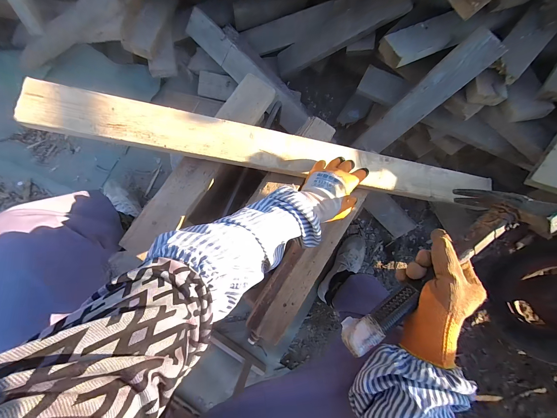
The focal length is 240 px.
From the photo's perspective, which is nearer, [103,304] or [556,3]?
[103,304]

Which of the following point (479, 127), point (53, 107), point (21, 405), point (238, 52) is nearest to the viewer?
point (21, 405)

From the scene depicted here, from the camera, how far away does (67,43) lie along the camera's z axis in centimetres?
74.3

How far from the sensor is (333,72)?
954mm

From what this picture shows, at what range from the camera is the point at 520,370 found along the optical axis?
86.3cm

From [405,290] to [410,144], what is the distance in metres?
0.72

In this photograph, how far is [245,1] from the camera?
81.9 centimetres

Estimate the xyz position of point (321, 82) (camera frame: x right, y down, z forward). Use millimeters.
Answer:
(179, -524, 976)

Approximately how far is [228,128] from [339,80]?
2.163 ft

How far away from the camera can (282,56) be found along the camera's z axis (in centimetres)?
84.8

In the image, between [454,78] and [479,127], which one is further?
[479,127]

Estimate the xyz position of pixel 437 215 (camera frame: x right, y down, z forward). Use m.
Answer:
(0.626, 0.026, 0.932)

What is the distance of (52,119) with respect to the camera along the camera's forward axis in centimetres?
43.9

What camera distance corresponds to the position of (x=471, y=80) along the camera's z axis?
0.59 m

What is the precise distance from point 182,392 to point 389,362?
755 millimetres

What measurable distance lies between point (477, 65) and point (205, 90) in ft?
2.66

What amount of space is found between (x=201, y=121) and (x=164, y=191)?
19.2 centimetres

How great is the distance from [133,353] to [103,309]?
0.153 ft

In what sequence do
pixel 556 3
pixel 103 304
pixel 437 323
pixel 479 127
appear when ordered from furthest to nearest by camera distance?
pixel 479 127 > pixel 556 3 > pixel 437 323 > pixel 103 304

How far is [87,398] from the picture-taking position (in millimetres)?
125

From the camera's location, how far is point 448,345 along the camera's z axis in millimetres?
299

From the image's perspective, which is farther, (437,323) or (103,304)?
(437,323)

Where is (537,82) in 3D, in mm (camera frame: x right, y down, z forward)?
(619, -301, 564)
